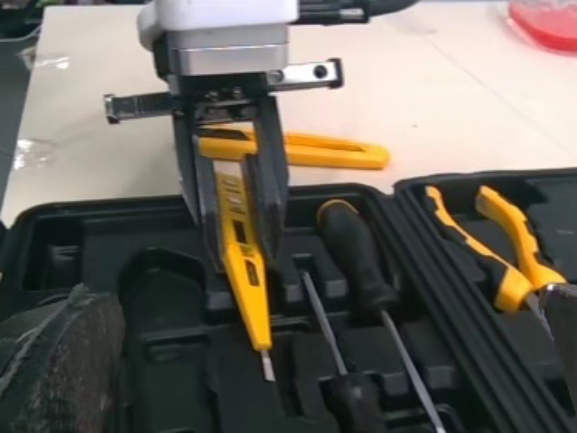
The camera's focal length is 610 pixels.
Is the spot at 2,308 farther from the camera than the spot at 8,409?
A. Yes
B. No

A.

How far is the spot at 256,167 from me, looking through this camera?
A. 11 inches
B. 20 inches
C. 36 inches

A.

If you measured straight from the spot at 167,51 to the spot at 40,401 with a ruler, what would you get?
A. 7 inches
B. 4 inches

A.

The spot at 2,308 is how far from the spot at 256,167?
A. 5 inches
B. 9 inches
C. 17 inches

A.

